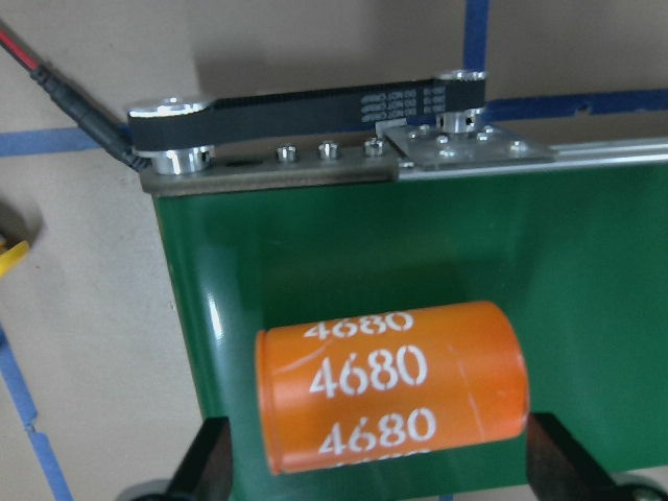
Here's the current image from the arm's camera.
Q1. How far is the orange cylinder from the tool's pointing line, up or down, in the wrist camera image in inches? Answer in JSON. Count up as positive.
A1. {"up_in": 0.7}

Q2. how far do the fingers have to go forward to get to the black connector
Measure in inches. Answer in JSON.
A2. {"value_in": 1.9}

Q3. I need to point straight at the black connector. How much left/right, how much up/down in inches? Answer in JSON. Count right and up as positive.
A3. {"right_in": -4.8, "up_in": 4.5}

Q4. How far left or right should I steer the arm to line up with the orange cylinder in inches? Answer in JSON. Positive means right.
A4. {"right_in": 0.2}

